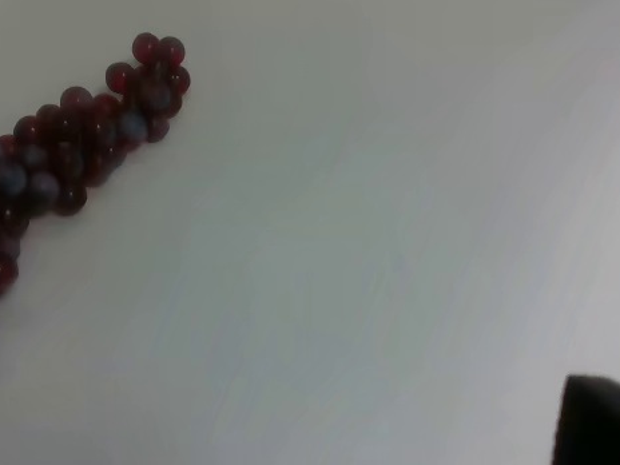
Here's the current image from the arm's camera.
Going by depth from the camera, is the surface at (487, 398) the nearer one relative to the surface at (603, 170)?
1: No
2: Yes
2

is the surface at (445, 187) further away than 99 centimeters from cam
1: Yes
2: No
2

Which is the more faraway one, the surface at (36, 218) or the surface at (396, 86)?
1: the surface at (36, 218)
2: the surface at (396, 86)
2

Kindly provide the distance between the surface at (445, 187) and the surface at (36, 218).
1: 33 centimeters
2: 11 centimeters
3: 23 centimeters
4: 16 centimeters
3

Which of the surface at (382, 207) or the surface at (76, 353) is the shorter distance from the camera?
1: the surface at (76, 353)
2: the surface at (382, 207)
1

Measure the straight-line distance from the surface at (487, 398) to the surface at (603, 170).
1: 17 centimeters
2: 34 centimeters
1

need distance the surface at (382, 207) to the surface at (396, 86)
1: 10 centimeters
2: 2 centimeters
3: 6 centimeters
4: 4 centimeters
1

